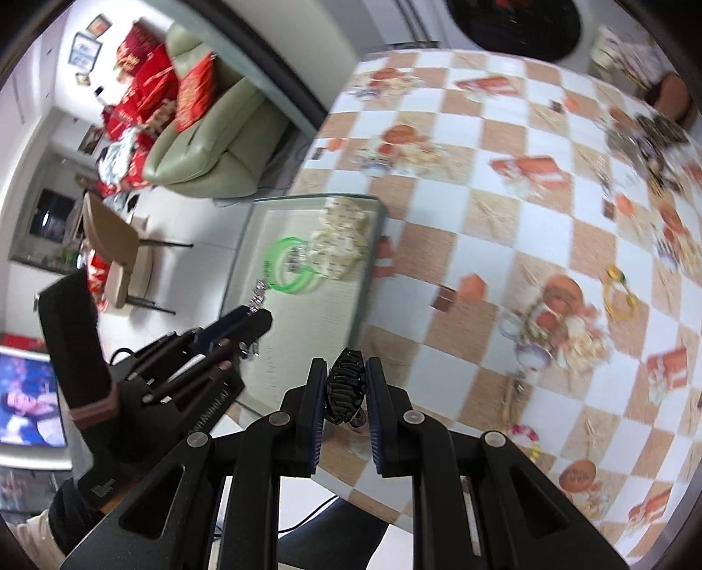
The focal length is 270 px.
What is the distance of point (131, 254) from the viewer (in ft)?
3.782

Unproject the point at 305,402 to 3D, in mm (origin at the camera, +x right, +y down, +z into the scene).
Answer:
(-13, 34, 84)

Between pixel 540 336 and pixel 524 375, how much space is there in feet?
0.139

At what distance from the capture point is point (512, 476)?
0.049 metres

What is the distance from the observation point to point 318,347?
321 mm

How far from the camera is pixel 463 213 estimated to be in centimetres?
27.4

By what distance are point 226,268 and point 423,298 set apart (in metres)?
1.237

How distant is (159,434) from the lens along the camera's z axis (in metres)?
0.091

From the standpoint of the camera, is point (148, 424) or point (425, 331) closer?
point (148, 424)

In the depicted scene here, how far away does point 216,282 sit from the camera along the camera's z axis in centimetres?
131.9

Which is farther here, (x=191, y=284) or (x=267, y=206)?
(x=191, y=284)

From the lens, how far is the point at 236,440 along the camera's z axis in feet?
0.226

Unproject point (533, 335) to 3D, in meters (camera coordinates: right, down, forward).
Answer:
(0.189, 0.036, 0.219)

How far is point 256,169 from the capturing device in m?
1.007

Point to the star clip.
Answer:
(258, 296)

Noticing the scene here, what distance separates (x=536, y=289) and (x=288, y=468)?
273 mm

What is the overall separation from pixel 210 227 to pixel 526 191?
5.246 ft

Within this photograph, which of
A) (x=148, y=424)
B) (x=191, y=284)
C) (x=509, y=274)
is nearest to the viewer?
(x=148, y=424)
